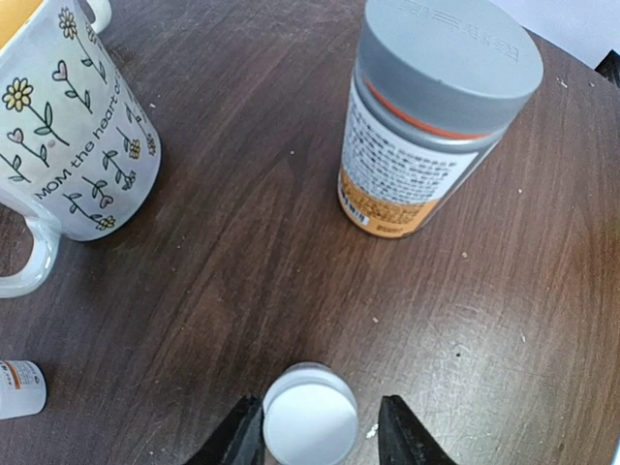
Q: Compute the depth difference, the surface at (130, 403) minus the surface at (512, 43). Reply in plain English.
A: The distance from the camera to the surface at (130, 403) exceeds that to the surface at (512, 43) by 0.069 metres.
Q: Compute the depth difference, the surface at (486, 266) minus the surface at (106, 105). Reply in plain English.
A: The distance from the camera to the surface at (486, 266) exceeds that to the surface at (106, 105) by 0.053 metres.
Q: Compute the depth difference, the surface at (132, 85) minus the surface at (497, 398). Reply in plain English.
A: The distance from the camera to the surface at (132, 85) exceeds that to the surface at (497, 398) by 0.054 metres.
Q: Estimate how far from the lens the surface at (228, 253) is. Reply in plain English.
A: The surface at (228, 253) is at a depth of 0.160 metres.
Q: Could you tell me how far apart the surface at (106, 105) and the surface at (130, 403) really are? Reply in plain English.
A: The Euclidean distance from the surface at (106, 105) to the surface at (130, 403) measures 0.142 metres.
